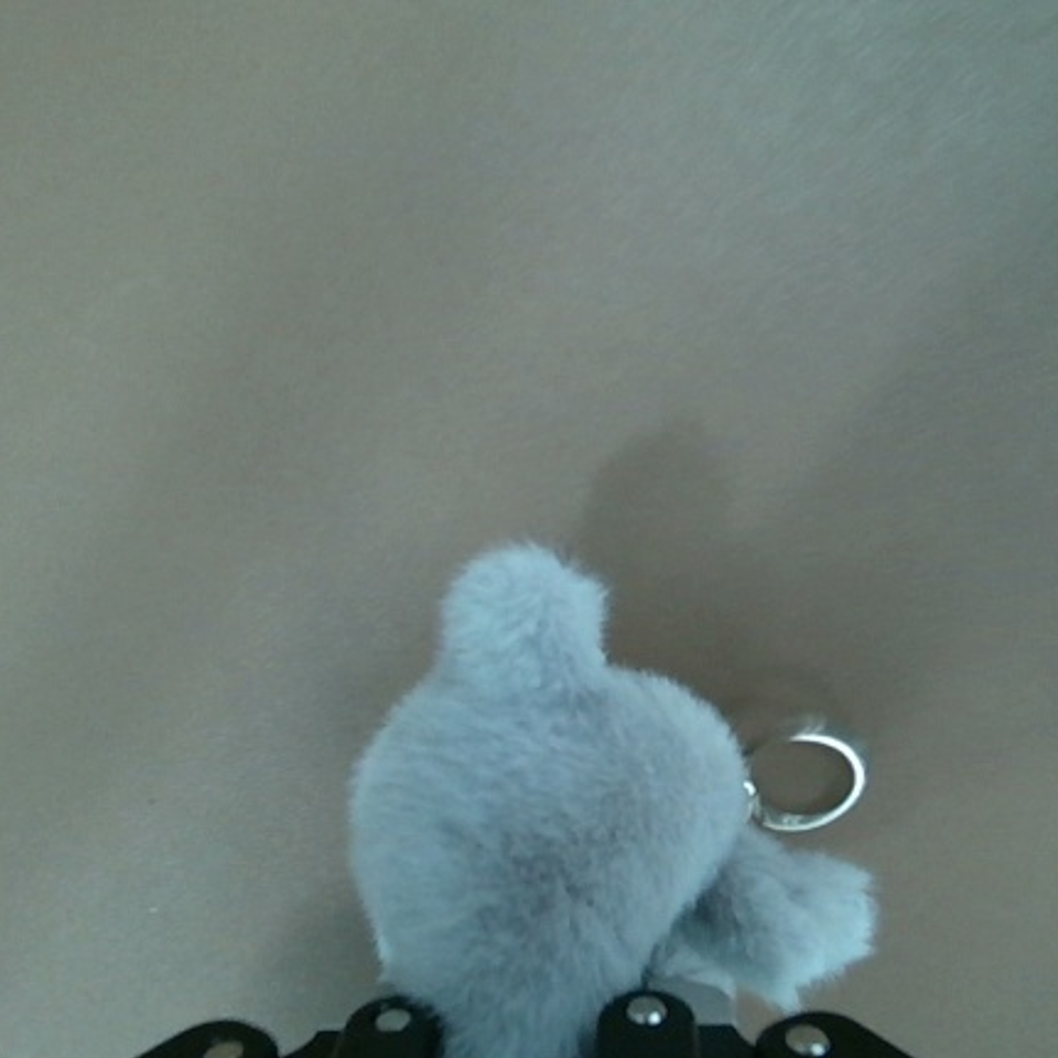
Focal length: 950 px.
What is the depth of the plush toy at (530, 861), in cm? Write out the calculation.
True size ≈ 6.0 cm
Edges: (384, 971), (720, 720)
Size in pixels = sqrt((720 - 384)^2 + (971 - 720)^2) = 419 px
Distance from the camera = focal length * true size / size in pixels = 950 * 6.0 / 419 = 13.6 cm
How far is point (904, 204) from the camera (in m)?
0.16
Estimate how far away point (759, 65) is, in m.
0.16
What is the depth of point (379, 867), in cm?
13.0
